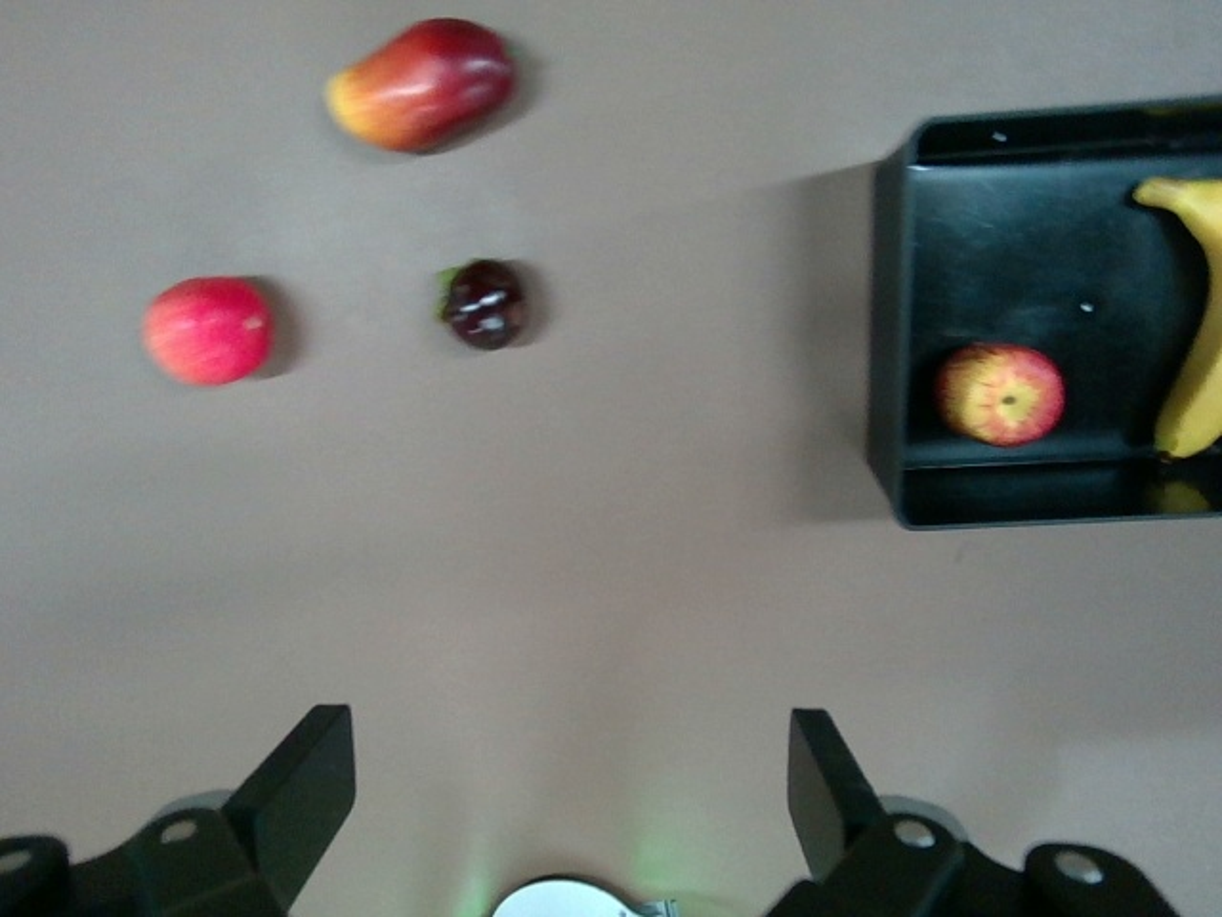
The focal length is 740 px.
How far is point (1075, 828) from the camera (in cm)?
64.1
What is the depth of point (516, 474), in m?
0.579
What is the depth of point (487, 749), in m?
0.653
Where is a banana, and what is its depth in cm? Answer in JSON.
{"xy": [1190, 415], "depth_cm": 49.9}
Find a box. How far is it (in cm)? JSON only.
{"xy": [1012, 234], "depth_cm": 50.8}
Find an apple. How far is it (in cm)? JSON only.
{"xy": [999, 392], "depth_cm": 47.3}
